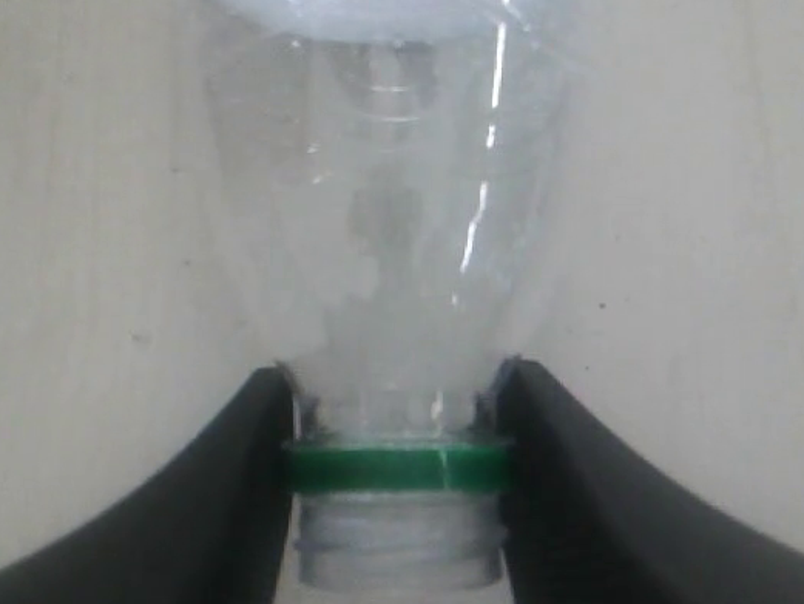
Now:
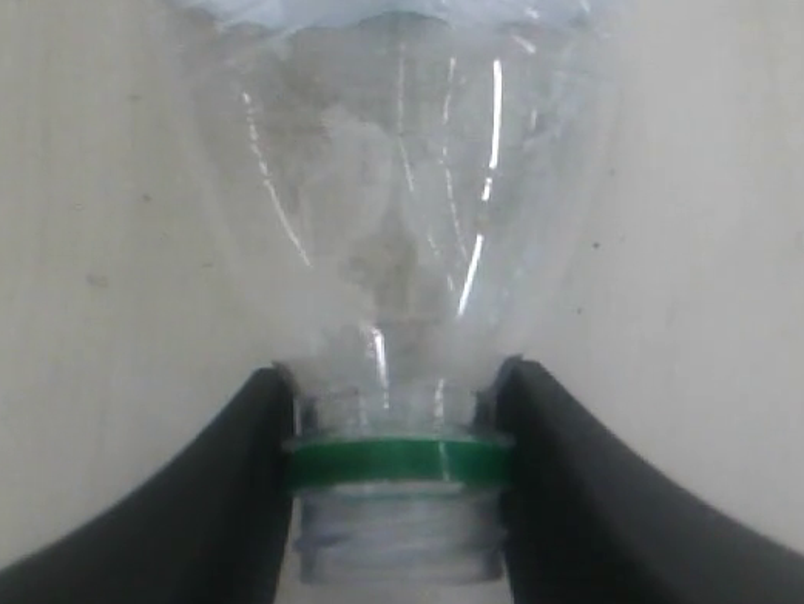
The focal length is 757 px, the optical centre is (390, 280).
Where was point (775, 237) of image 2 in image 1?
[779, 296]
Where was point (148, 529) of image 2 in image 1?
on the gripper
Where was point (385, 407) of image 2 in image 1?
moved
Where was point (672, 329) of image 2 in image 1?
[682, 382]
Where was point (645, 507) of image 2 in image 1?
on the gripper
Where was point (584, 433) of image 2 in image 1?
on the gripper
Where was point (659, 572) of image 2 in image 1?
on the gripper
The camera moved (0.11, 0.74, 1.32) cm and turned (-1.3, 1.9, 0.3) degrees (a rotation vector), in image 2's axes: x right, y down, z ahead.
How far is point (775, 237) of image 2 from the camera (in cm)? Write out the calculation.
Same point in image 1: (779, 296)
Lens distortion: small
Corrected for the turn = (779, 296) rotated by (1.3, -1.9, -0.3) degrees = (748, 277)
Shift in y = 277 - 237 = 40 px
Pixels from centre = 277 - 280 = -3 px
Depth = (focal length * move down - pixels from centre * move ahead) / shift = (757 * 0.74 - (-3) * 1.32) / 40 = (560.18 - (-3.96)) / 40 = 564.14 / 40 = 14.1 cm
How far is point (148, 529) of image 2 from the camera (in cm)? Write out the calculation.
Same point in image 1: it moves with the camera, so can't triangulate
Depth by eye ≈ 7.7 cm
